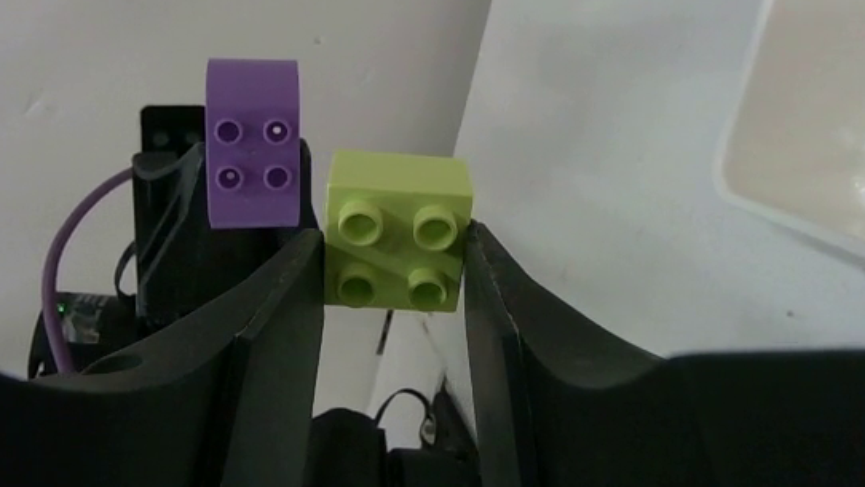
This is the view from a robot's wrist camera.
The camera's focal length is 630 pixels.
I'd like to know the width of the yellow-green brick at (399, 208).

Approximately 3.0cm.

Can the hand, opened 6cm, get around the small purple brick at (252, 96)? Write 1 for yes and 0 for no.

1

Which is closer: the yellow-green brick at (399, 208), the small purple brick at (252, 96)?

The yellow-green brick.

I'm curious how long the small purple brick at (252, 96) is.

Approximately 6.0cm.

